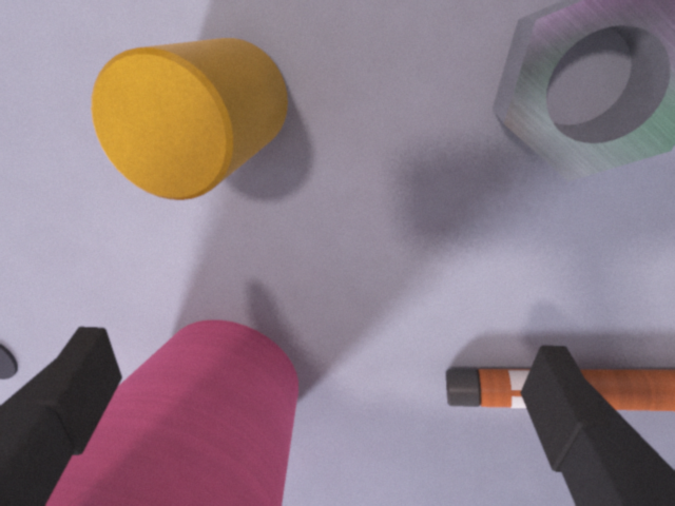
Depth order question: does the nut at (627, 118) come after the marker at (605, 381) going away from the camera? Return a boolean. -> False
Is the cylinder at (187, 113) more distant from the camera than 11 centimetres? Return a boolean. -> False
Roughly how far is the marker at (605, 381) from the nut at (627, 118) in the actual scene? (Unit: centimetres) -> 8.9 centimetres.
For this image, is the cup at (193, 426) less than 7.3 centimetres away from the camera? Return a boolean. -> False
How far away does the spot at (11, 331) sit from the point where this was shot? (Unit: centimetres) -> 20.2 centimetres.
